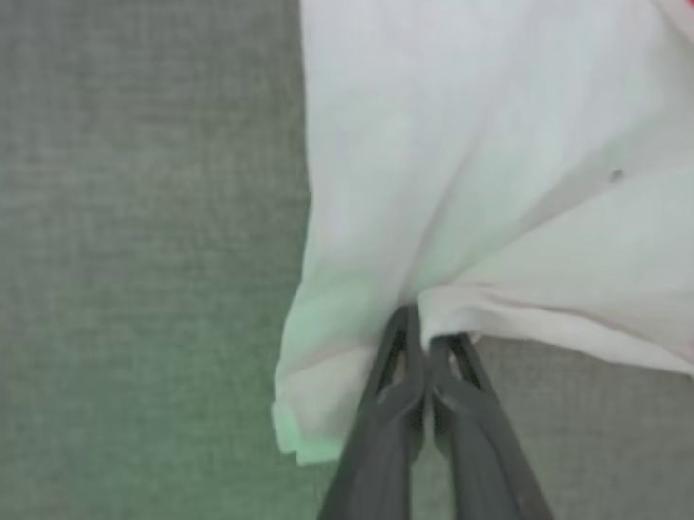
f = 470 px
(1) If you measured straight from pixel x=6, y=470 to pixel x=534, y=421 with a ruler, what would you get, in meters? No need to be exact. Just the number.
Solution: 0.13
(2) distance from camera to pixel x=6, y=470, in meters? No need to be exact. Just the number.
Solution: 0.13
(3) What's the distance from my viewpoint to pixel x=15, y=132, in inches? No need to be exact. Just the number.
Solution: 4
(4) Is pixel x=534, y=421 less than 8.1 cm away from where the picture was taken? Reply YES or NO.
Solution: NO
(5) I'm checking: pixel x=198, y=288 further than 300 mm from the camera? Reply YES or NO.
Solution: NO
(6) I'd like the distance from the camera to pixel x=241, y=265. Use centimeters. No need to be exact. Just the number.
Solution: 11
